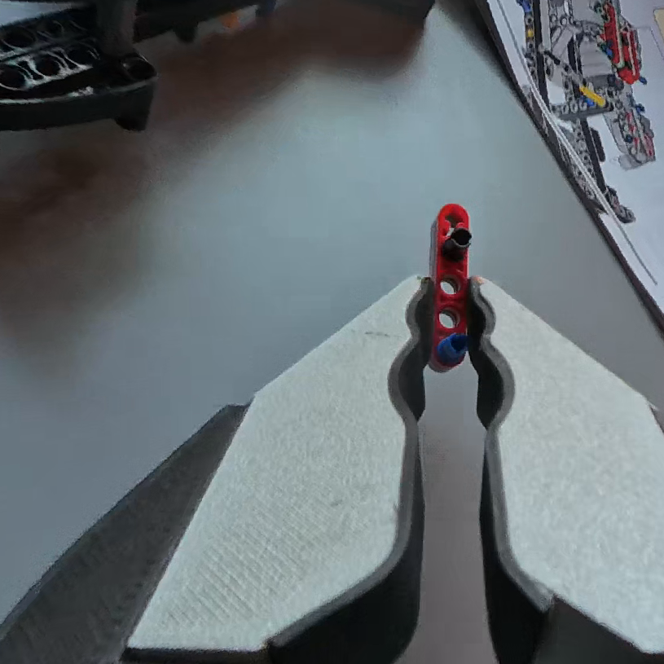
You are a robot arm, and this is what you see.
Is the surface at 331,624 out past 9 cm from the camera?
no

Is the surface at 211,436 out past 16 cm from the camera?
no

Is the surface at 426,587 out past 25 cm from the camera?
no

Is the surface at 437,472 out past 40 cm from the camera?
no

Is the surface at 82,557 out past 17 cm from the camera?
no

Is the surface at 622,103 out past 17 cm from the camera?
yes

